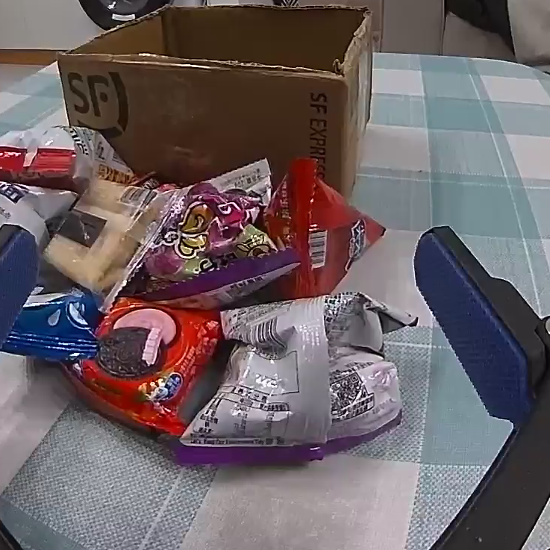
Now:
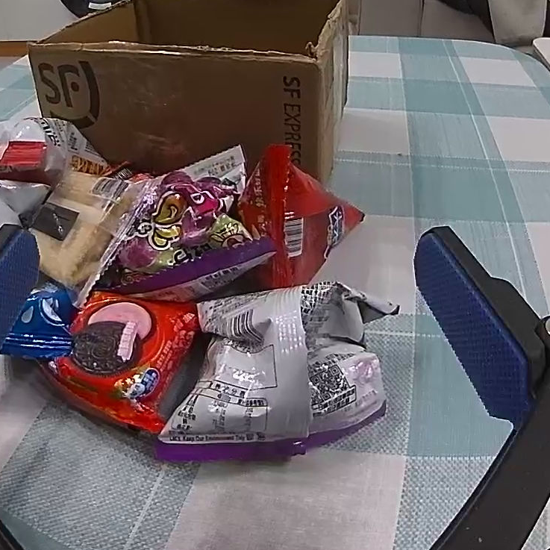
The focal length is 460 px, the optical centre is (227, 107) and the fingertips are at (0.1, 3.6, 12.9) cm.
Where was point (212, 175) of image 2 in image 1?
[238, 187]
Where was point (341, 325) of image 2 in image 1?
[362, 334]
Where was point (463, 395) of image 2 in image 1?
[473, 403]
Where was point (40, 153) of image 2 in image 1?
[69, 161]
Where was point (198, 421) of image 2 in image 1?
[220, 424]
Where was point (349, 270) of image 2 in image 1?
[369, 282]
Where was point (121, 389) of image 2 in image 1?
[145, 393]
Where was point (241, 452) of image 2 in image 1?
[260, 456]
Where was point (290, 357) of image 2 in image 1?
[312, 364]
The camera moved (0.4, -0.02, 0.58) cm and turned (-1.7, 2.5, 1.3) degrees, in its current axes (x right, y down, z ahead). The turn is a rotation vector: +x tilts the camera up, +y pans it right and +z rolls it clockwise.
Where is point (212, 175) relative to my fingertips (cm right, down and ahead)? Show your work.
Match in image 1: (238, 187)
Lens distortion: small
Corrected for the turn = (238, 187) rotated by (1.7, -2.5, -1.3) degrees = (220, 173)
Parallax in x = 220 − 212 = 8 px, too small to triangulate
Depth by eye ≈ 24.2 cm
Right of the camera = (x − centre x) × depth ÷ focal length = (212 − 227) × 24.2 ÷ 460 = -0.8 cm
Down from the camera = (y − centre y) × depth ÷ focal length = (175 − 107) × 24.2 ÷ 460 = 3.6 cm
Offset = (right, down, depth) − fingertips = (-0.8, 3.6, 24.2) − (0.1, 3.6, 12.9) = (-0.9, 0.0, 11.3) cm
Between the fingers? no
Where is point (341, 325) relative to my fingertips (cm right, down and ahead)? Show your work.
Match in image 1: (362, 334)
Lens distortion: too large to triangulate
Depth by eye ≈ 15.6 cm
Right of the camera ≈ 4.3 cm
Down from the camera ≈ 8.2 cm
Offset = (right, down, depth) − fingertips = (4.3, 8.2, 15.6) − (0.1, 3.6, 12.9) = (4.2, 4.6, 2.7) cm
Between the fingers? no
